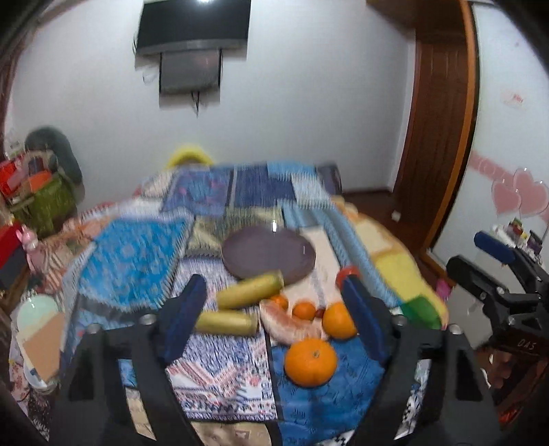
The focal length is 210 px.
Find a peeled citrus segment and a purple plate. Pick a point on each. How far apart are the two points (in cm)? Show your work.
Peeled citrus segment: pixel (288, 323), depth ~ 27.8 cm
Purple plate: pixel (268, 254), depth ~ 44.4 cm
Gap across the image ~ 8.3 cm
Depth gap = 44.4 - 27.8 = 16.6 cm
Total distance = sqrt(gap across the image**2 + depth gap**2) = sqrt(8.3**2 + 16.6**2) = 18.6 cm
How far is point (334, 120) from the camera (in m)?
1.571
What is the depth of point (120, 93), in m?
0.908
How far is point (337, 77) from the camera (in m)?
1.360
